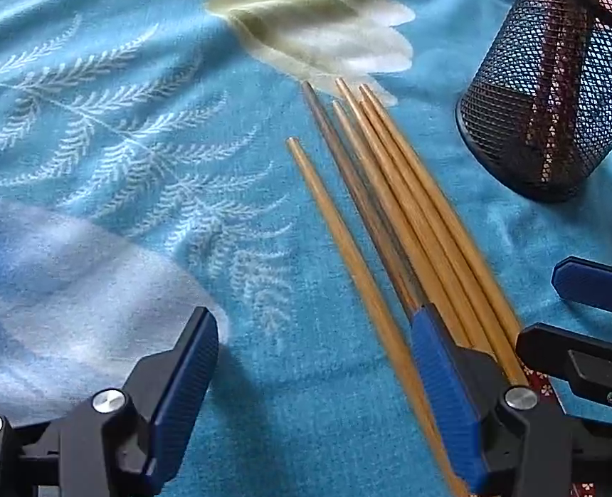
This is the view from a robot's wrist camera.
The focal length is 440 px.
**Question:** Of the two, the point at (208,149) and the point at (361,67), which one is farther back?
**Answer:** The farther one is the point at (361,67).

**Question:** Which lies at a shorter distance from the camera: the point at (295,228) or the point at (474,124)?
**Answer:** The point at (295,228).

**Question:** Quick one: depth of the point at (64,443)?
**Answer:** 65mm from the camera.

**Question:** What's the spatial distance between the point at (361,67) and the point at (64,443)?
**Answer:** Looks like 210mm.

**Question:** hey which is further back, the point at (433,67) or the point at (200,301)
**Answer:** The point at (433,67).

